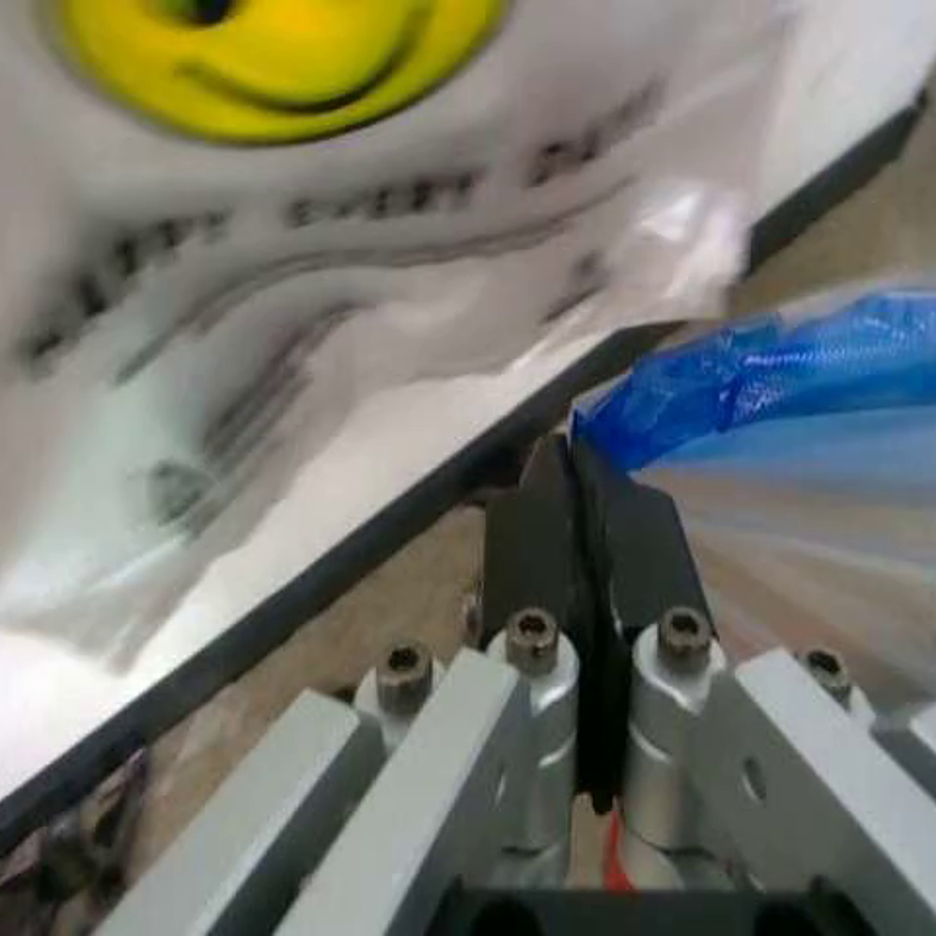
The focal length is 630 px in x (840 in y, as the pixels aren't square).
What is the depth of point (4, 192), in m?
0.16
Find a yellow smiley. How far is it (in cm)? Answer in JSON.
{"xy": [219, 69], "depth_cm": 16.5}
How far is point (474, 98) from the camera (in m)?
0.19
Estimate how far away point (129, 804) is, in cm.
43.1
